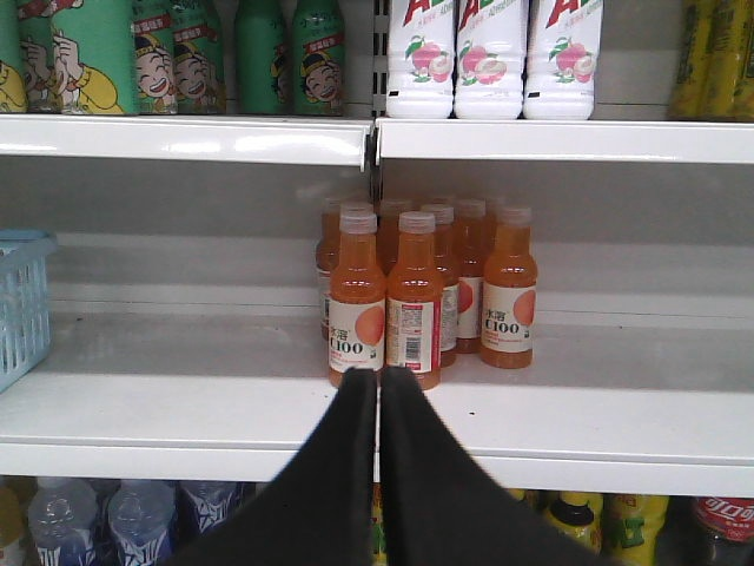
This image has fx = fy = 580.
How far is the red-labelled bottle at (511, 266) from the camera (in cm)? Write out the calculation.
Physical size ≈ 19.4 cm
Opposite edges: (505, 367), (515, 207)
Apparent size = sqrt((515 - 505)^2 + (367 - 207)^2) = 160 px
Depth = focal length * physical size / apparent size = 580 * 19.4 / 160 = 70.3 cm
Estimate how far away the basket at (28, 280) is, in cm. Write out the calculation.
Physical size ≈ 16.7 cm
Opposite edges: (28, 230), (28, 370)
Apparent size = 370 - 230 = 140 px
Depth = focal length * physical size / apparent size = 580 * 16.7 / 140 = 69.2 cm
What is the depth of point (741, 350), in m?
0.78
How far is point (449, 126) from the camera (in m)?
0.45
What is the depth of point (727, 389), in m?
0.67
